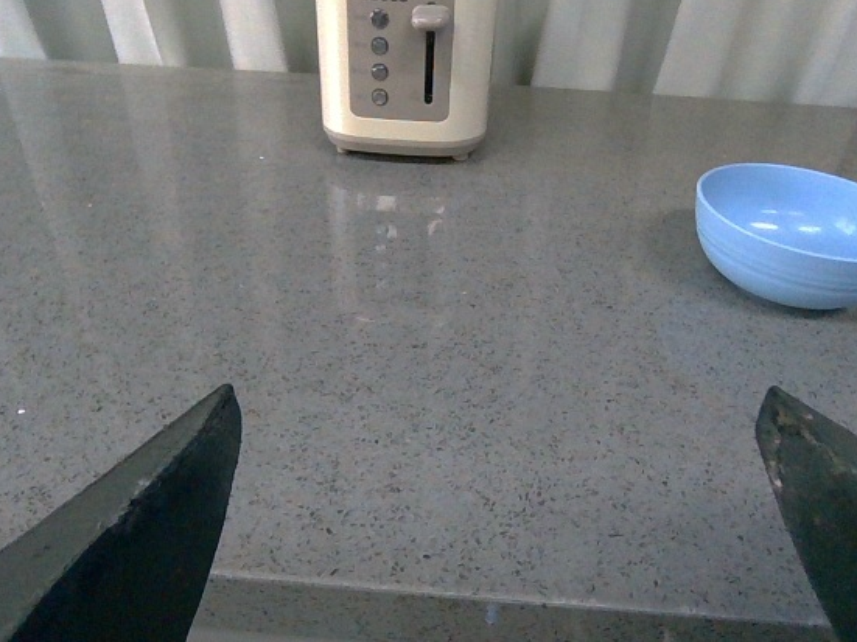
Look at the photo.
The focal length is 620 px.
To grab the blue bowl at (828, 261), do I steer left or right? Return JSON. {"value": "right"}
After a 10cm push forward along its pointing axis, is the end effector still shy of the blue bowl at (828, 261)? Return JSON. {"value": true}
